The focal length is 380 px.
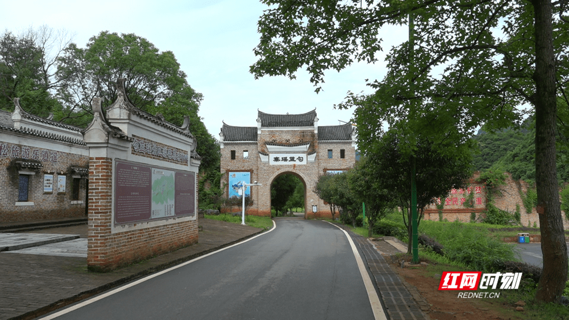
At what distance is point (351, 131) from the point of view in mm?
42344

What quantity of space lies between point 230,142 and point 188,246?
29.7 metres

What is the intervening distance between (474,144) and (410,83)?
2.58 m

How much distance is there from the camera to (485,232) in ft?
42.2

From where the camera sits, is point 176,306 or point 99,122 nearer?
point 176,306

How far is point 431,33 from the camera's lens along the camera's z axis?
25.0 ft

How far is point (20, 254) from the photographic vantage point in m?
9.38

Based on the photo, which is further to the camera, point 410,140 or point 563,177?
point 563,177

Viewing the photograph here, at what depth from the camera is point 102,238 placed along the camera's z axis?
767cm

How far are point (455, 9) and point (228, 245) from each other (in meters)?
10.3

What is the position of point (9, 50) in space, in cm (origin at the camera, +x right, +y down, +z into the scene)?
(-2311, -920, 3158)

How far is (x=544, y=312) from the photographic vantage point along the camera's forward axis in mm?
5281

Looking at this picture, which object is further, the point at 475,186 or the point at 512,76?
the point at 475,186

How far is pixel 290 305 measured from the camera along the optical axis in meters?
5.68

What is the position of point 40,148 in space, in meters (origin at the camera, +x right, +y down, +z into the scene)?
(-12.20, -0.58, 18.77)

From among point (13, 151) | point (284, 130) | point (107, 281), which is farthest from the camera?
point (284, 130)

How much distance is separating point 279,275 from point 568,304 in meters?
5.01

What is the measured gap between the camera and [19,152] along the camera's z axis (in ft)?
57.5

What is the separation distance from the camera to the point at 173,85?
102 ft

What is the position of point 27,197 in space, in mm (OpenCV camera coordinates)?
(-12531, 1814, 18297)

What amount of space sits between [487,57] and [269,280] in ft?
18.9

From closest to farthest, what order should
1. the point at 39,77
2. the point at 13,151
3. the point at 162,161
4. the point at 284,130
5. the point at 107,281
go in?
the point at 107,281, the point at 162,161, the point at 13,151, the point at 39,77, the point at 284,130

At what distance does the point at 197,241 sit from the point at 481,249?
29.0 feet
